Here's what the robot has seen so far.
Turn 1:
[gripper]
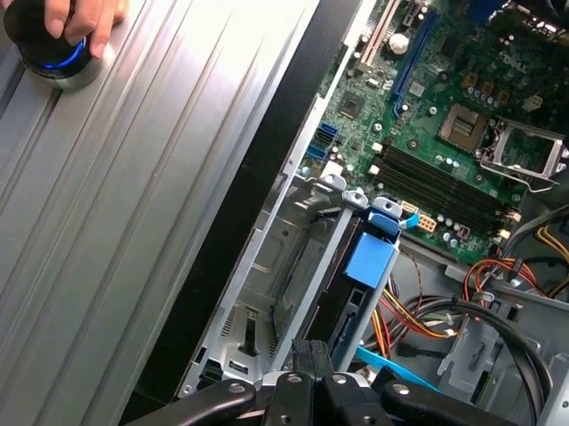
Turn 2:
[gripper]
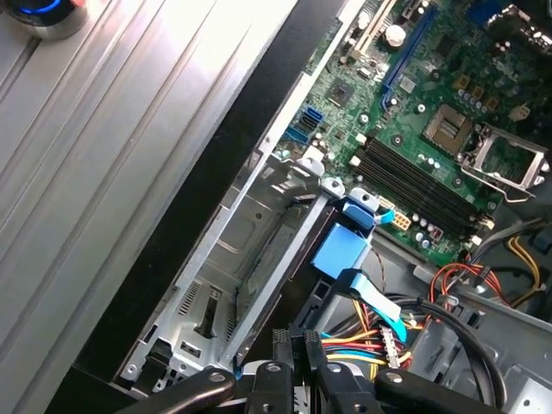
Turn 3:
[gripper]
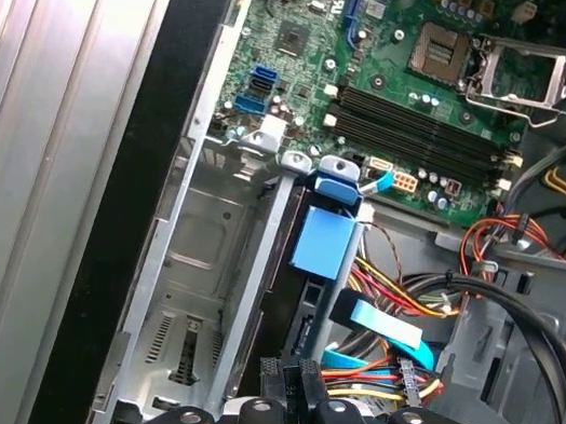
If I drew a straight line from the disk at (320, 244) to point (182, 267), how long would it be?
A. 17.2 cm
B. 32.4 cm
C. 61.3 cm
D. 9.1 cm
A
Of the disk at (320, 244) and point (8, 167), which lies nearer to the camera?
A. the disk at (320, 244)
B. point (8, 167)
A
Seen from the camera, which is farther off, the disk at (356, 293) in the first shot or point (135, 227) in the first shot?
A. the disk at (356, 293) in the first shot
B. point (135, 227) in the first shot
B
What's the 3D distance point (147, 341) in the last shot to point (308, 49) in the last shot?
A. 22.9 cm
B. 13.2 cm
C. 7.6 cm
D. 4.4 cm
A
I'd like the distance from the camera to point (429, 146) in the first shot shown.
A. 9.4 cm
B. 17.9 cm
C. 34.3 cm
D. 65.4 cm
C
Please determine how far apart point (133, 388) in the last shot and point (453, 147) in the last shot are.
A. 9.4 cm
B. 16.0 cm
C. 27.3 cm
C
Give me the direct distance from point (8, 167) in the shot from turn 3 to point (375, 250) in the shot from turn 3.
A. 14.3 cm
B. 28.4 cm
B
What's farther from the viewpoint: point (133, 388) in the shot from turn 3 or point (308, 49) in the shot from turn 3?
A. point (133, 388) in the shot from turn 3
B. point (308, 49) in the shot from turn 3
B
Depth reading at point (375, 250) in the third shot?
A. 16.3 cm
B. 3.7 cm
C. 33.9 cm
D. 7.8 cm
C
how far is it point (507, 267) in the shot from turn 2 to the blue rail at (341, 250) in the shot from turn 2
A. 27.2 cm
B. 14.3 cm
A
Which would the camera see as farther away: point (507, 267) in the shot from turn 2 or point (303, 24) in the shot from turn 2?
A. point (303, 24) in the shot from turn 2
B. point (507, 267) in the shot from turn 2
B
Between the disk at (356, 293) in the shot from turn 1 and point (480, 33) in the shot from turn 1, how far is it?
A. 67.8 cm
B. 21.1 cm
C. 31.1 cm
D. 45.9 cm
C
